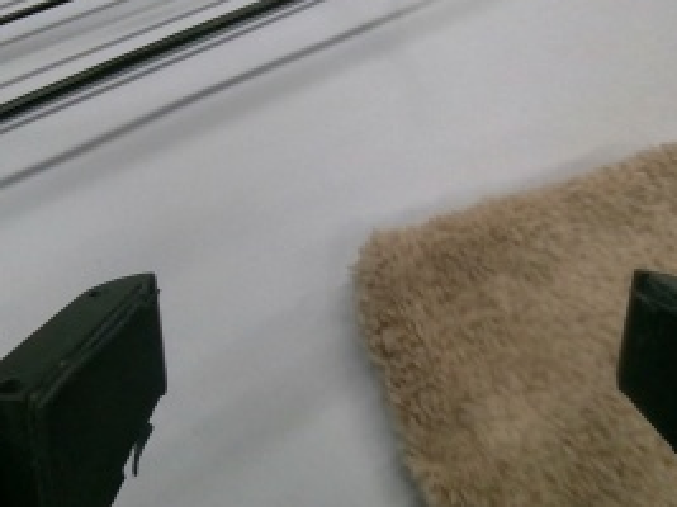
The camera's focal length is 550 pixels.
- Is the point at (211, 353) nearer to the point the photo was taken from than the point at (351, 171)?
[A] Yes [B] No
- A
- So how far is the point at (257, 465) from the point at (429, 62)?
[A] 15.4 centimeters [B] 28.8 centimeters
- A
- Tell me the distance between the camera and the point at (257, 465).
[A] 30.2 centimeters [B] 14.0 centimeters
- B
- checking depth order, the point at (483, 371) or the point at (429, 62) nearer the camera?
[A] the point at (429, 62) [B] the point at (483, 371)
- B
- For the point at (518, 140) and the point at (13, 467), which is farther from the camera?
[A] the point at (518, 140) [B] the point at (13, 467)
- A
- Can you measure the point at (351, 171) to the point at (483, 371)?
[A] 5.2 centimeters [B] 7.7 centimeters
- B
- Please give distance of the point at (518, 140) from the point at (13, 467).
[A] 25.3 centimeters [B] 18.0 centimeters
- B
